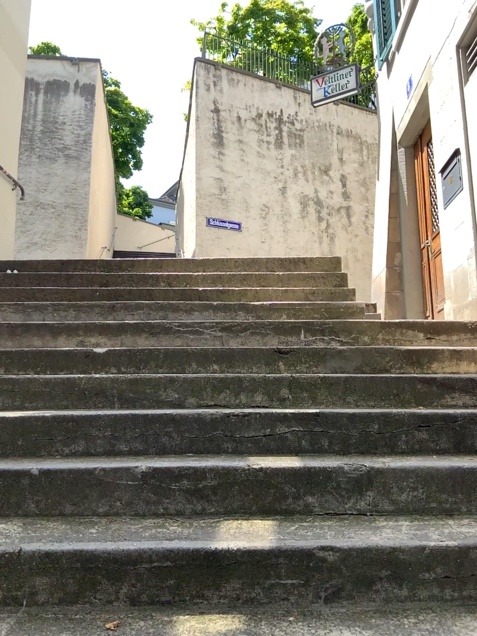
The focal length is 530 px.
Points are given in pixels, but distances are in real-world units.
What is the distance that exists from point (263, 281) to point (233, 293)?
343mm

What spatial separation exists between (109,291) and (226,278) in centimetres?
84

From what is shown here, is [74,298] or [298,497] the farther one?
[74,298]

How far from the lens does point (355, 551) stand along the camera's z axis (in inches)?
58.0

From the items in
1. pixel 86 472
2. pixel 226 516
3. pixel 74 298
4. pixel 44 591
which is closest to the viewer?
pixel 44 591

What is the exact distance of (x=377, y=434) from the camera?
2117mm

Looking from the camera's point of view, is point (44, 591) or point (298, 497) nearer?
point (44, 591)

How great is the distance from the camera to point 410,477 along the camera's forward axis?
1.85m

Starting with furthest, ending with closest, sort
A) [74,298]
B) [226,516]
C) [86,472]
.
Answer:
[74,298], [86,472], [226,516]

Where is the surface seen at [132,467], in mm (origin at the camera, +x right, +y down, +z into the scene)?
(-375, 525, 1843)

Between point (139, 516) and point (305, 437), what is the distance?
0.73 meters

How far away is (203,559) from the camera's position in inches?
57.9

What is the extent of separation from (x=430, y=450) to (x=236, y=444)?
0.75 metres

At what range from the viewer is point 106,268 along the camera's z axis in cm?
418

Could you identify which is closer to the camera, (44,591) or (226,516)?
(44,591)

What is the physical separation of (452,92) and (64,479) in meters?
4.33

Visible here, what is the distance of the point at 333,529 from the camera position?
5.20 feet

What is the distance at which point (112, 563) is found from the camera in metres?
1.46

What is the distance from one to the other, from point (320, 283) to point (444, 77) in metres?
2.37

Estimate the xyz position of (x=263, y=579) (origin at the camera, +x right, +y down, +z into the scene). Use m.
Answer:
(0.07, 0.72, 1.46)

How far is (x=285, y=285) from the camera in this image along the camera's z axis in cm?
372

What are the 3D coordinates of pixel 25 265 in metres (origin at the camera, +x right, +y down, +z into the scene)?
(-1.71, -0.40, 4.23)

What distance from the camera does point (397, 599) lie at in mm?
1426
